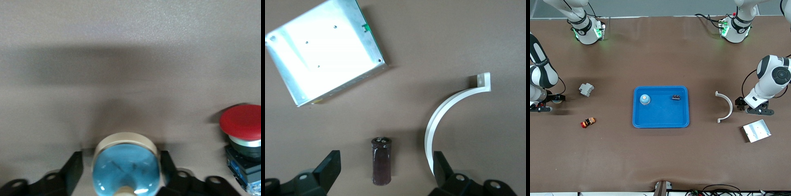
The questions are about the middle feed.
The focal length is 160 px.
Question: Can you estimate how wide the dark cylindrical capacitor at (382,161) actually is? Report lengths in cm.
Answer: 2.6 centimeters

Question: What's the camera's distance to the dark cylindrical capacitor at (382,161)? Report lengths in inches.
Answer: 8.8 inches

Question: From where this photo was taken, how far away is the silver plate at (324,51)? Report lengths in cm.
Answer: 19.9 centimeters

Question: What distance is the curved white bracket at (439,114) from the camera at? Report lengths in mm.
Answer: 211 millimeters

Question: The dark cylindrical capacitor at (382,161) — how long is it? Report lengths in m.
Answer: 0.067 meters

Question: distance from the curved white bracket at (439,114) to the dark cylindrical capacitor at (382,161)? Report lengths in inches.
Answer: 4.1 inches

